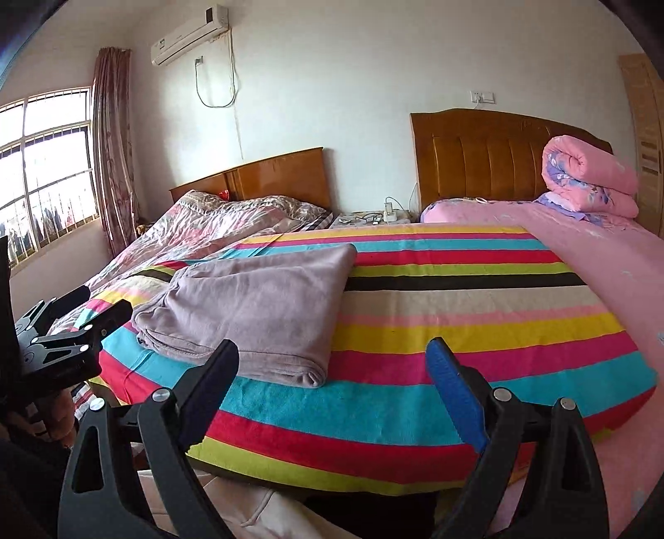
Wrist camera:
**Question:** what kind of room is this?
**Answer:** a bedroom

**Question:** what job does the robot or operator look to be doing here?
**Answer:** folding a cloth or towel

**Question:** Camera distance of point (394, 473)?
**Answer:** Measured from the camera, point (394, 473) is 15 centimeters away.

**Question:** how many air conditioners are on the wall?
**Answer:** one

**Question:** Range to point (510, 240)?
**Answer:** The camera is separated from point (510, 240) by 47 centimeters.

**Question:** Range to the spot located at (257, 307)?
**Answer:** The spot located at (257, 307) lies at roughly 30 centimeters from the camera.

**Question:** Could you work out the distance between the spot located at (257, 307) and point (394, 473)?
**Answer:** The Euclidean distance from the spot located at (257, 307) to point (394, 473) measures 23 centimeters.

